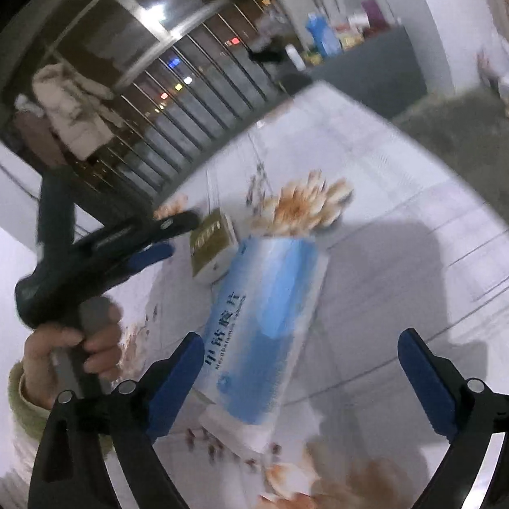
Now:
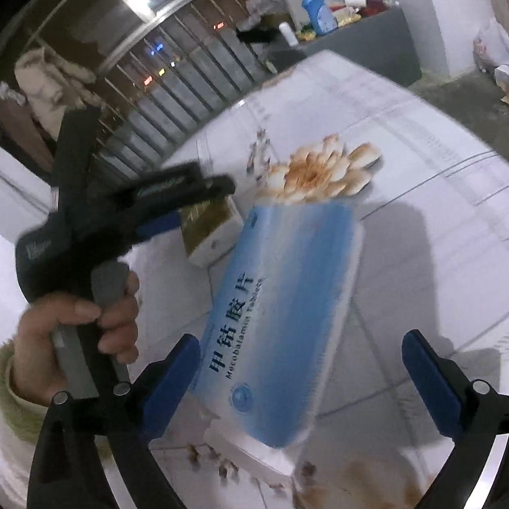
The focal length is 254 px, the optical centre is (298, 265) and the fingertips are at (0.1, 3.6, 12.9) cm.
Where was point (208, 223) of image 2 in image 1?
[211, 249]
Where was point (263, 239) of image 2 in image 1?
[248, 265]
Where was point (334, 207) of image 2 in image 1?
[300, 242]
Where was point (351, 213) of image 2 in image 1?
[314, 245]
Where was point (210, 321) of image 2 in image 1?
[207, 327]
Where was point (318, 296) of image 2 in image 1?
[283, 311]
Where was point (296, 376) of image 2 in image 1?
[265, 373]
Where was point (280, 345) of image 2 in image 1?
[254, 346]
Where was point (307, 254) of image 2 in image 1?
[277, 278]
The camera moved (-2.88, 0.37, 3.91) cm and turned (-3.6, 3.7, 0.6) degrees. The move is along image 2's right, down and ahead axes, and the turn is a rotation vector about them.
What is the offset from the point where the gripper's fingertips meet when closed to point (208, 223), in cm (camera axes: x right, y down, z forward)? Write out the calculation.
In image 1: (211, 249)
Lens distortion: small
Without the rotation = (211, 249) rotated by (3.6, -3.7, -0.6) degrees = (191, 233)
Disparity in x = 191 - 208 = -17 px
Pixels from centre = 191 - 298 = -107 px
Depth = (focal length * move right - pixels from centre * move ahead) / disparity = (254 * (-2.88) - (-107) * 3.91) / (-17) = (-731.52 - (-418.37)) / (-17) = -313.15 / (-17) = 18.4 cm
Right of the camera ~ -6.9 cm
Down from the camera ~ -3.3 cm
From the fingertips = (right, down, depth) - fingertips = (-6.9, -3.3, 18.4) - (0.1, 3.6, 12.9) = (-7.0, -6.9, 5.5) cm
Is that point where the fingertips would close? no
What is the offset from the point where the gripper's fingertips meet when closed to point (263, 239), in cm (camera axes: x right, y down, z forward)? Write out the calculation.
In image 1: (248, 265)
Lens distortion: small
Without the rotation = (248, 265) rotated by (3.6, -3.7, -0.6) degrees = (231, 250)
Disparity in x = 231 - 263 = -32 px
Pixels from centre = 231 - 298 = -67 px
Depth = (focal length * move right - pixels from centre * move ahead) / disparity = (254 * (-2.88) - (-67) * 3.91) / (-32) = (-731.52 - (-261.97)) / (-32) = -469.55 / (-32) = 14.7 cm
Right of the camera = (x - centre x) * depth / focal length = (263 - 298) * 14.7 / 254 = -2.0 cm
Down from the camera = (y - centre y) * depth / focal length = (239 - 265) * 14.7 / 254 = -1.5 cm
From the fingertips = (right, down, depth) - fingertips = (-2.0, -1.5, 14.7) - (0.1, 3.6, 12.9) = (-2.1, -5.1, 1.8) cm
Is that point where the fingertips would close? no
